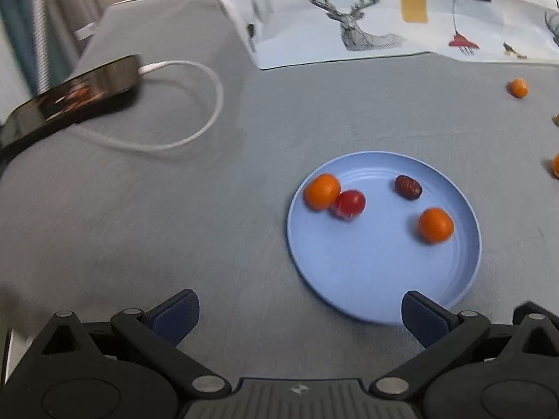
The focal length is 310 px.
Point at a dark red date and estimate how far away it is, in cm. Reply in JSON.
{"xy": [408, 187], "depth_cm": 32.6}
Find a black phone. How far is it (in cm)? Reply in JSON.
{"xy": [72, 99], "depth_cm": 20.2}
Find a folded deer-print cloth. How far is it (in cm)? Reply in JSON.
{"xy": [395, 8], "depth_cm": 53.2}
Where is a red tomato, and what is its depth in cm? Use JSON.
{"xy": [349, 202], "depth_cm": 30.7}
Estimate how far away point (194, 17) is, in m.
0.330
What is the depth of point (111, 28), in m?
0.322
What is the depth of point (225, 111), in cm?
33.6
